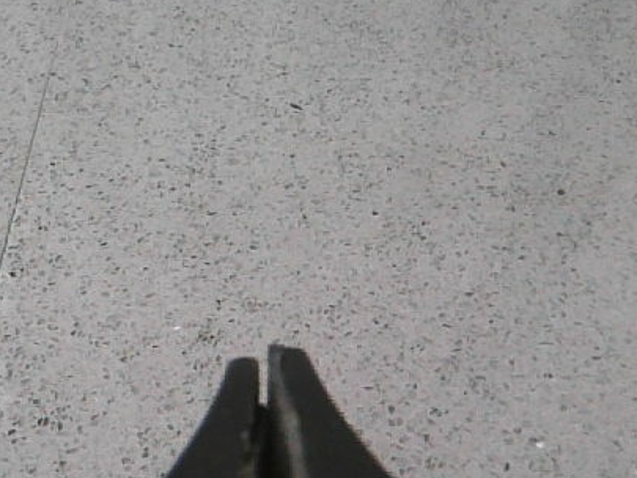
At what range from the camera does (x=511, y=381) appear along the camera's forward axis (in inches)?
11.54

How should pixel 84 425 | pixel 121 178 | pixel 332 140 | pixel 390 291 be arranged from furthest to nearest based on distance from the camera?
pixel 332 140 > pixel 121 178 > pixel 390 291 > pixel 84 425

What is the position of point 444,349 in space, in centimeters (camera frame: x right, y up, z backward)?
(4.7, -4.1, -29.9)

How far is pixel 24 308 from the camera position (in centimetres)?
29.5

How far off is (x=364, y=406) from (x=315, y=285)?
0.054m

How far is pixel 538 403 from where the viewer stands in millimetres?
289

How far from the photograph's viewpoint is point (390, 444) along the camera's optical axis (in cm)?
27.4

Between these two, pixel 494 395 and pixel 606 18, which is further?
pixel 606 18

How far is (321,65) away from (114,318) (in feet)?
0.582

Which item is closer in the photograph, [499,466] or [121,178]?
[499,466]

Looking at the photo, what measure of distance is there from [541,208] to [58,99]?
231 millimetres

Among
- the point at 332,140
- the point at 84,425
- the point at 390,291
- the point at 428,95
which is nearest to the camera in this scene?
the point at 84,425

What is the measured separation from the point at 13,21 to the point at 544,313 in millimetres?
305

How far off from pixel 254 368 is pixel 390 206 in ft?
0.771

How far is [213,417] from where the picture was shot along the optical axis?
0.308 ft

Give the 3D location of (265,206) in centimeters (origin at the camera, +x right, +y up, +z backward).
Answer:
(-2.3, 1.4, -33.6)

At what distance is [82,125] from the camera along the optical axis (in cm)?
35.8

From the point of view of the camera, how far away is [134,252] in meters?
0.315

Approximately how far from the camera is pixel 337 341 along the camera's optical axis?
0.297 metres

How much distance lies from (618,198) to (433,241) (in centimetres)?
8.8

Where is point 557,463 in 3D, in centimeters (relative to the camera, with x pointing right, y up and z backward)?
(8.0, -7.5, -27.5)

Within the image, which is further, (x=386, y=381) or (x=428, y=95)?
(x=428, y=95)

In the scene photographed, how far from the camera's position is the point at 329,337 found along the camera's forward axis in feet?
0.977
